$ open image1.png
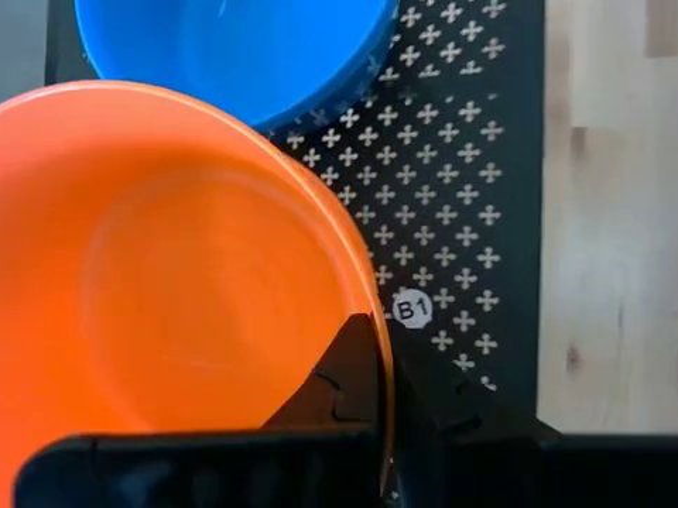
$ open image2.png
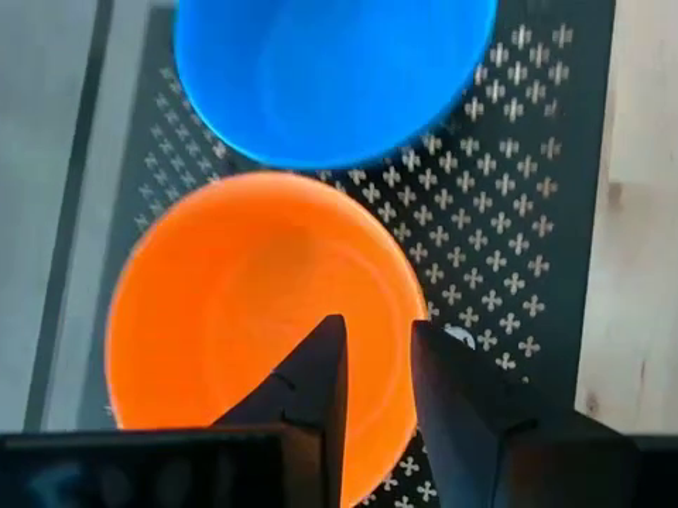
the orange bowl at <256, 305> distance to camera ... 0.21 metres
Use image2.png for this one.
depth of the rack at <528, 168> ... 0.19 metres
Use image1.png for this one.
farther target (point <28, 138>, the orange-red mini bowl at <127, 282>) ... The orange-red mini bowl at <127, 282>
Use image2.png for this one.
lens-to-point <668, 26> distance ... 0.32 metres
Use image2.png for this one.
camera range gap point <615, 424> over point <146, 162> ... 0.06 metres
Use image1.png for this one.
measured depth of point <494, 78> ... 0.18 metres
